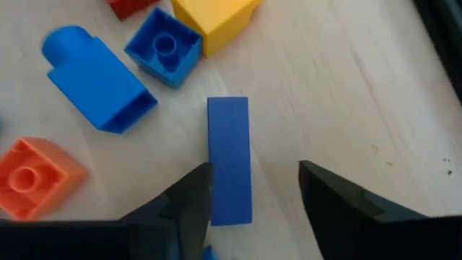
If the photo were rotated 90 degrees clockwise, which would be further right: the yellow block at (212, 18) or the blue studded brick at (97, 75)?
The yellow block.

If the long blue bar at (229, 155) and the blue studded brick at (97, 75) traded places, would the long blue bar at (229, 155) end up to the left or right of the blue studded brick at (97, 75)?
Left.

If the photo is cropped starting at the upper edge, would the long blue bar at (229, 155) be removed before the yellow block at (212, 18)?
No.

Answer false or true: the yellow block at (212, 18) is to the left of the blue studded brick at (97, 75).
False.

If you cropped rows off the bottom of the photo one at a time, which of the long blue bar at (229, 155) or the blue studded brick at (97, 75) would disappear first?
The long blue bar.

